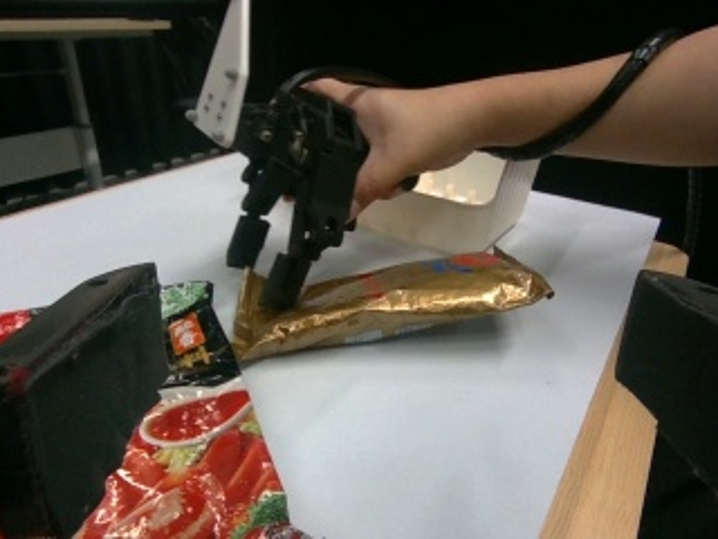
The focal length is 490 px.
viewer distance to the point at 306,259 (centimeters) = 30.8
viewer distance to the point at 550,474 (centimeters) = 22.8
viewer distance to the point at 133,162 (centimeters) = 232.3
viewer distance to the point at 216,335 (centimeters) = 26.9
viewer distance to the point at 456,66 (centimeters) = 109.0
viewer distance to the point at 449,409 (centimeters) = 26.2
